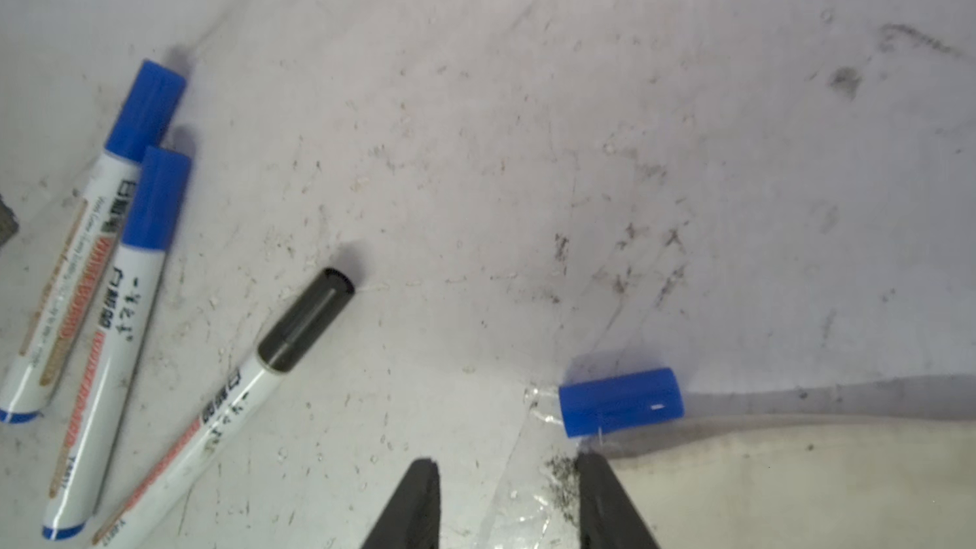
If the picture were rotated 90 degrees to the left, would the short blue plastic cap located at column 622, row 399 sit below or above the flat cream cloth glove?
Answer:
Below
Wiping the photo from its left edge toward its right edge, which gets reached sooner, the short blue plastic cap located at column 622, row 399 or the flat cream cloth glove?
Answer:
The short blue plastic cap
